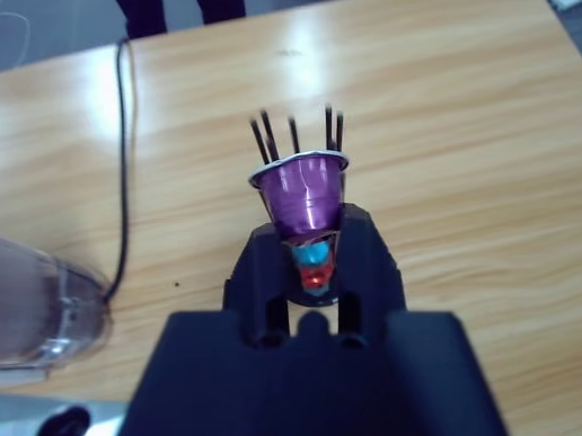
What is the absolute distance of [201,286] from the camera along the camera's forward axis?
353 mm

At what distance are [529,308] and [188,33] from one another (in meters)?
0.540

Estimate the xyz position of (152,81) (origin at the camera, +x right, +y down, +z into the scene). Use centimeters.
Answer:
(-18.0, -17.8, 45.8)

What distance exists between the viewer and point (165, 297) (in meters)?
0.352

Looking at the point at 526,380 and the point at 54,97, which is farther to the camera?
the point at 54,97

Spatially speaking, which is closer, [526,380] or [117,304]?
[526,380]

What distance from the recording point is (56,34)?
1.584m

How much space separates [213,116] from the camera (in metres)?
0.430

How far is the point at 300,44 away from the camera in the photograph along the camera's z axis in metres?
0.463

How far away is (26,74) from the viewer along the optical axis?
47.9cm

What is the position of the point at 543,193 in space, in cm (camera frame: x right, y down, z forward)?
(28.2, -2.8, 36.0)

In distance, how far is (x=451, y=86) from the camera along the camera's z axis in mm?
420

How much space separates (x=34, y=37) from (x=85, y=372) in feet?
6.068

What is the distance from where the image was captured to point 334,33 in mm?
466

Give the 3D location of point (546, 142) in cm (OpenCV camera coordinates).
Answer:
(30.1, -9.0, 38.2)

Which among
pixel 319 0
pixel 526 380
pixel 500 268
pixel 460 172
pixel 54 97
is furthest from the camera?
pixel 319 0

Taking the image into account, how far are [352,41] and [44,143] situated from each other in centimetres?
41.5

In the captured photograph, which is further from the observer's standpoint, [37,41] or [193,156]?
[37,41]

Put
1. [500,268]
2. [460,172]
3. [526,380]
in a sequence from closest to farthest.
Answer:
[526,380] < [500,268] < [460,172]

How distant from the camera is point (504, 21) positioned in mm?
452

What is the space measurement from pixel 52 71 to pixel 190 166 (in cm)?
25.5

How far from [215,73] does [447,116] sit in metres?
0.299

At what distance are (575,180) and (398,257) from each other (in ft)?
0.741
